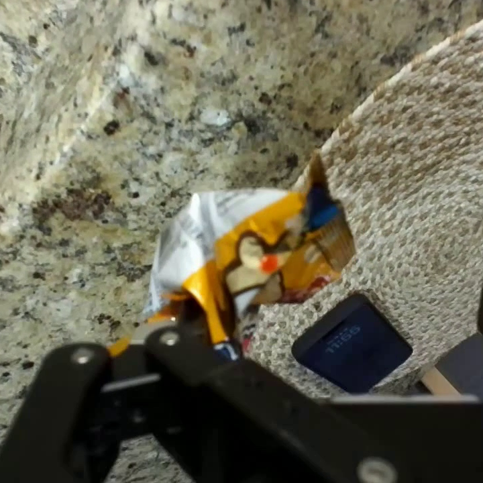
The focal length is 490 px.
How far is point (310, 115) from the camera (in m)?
0.258
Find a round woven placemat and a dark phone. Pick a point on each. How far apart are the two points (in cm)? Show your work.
Round woven placemat: at (477, 161), depth: about 34.3 cm
Dark phone: at (356, 346), depth: about 40.7 cm
Offset across the image: about 16.0 cm
Depth offset = 40.7 - 34.3 = 6.4 cm
Straight-line distance = sqrt(offset across the image^2 + depth offset^2) = sqrt(16.0^2 + 6.4^2) = 17.2 cm
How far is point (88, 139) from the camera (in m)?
0.213
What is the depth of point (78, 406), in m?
0.091
